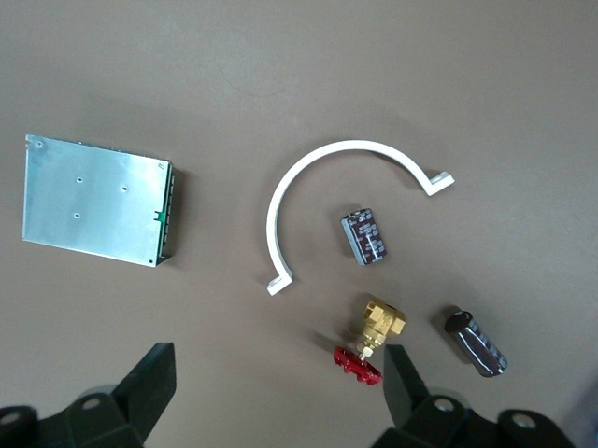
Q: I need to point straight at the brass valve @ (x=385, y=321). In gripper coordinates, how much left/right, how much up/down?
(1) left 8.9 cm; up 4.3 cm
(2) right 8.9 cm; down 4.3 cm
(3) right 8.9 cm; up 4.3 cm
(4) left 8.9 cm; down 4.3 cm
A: (2)
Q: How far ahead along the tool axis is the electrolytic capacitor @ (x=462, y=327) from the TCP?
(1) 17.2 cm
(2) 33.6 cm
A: (1)
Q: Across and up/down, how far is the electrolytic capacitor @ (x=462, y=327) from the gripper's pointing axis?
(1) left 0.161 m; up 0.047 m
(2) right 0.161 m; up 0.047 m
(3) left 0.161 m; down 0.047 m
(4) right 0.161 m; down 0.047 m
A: (4)
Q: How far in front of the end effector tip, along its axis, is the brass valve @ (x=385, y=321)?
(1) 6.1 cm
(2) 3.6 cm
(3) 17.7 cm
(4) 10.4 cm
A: (3)
